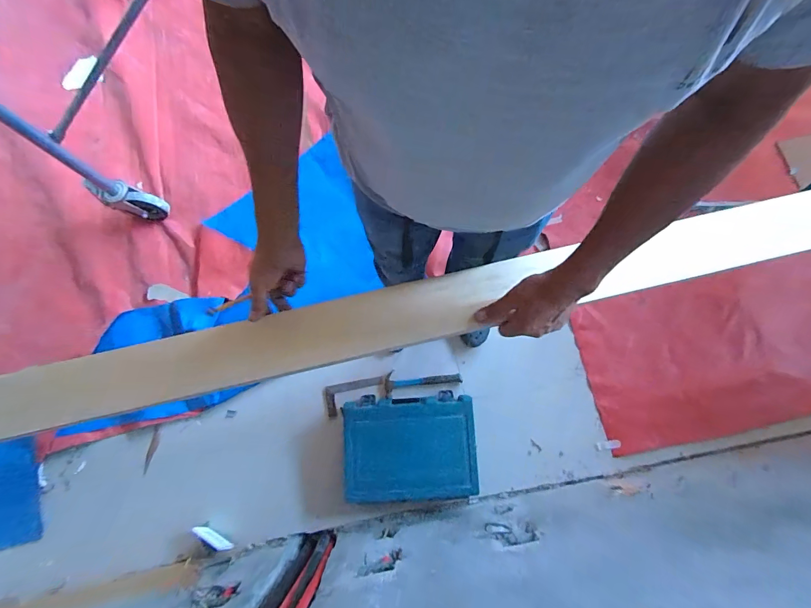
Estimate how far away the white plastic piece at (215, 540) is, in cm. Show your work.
Opposite edges: (194, 527), (229, 550)
True size ≈ 13.5 cm
Size in the image = √((229 - 194)² + (550 - 527)²) = 42 px
Focal length ≈ 370 px
Depth = focal length · true size / size in the image = 370 · 13.5 / 42 = 118.9 cm
